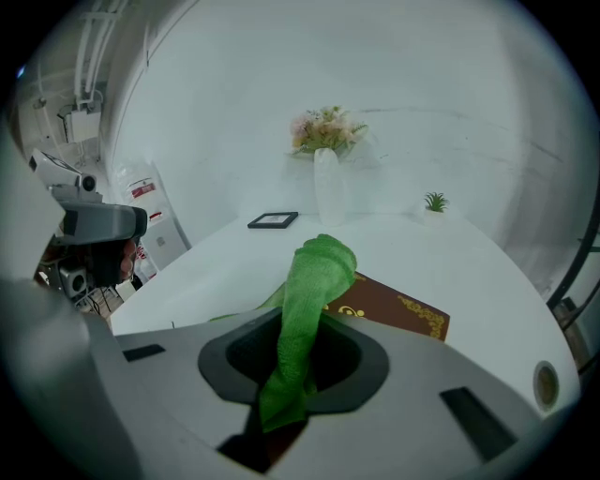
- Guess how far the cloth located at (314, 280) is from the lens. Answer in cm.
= 8.3
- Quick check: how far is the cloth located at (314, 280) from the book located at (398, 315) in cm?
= 9.6
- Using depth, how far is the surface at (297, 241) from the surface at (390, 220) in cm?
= 27.7
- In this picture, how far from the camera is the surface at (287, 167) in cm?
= 45.5
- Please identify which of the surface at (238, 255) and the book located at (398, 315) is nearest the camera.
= book located at (398, 315)
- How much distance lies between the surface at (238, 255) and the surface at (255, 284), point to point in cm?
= 13.0
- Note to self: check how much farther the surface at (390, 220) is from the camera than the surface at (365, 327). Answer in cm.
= 30.5
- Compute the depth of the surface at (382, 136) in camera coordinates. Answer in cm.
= 31.1
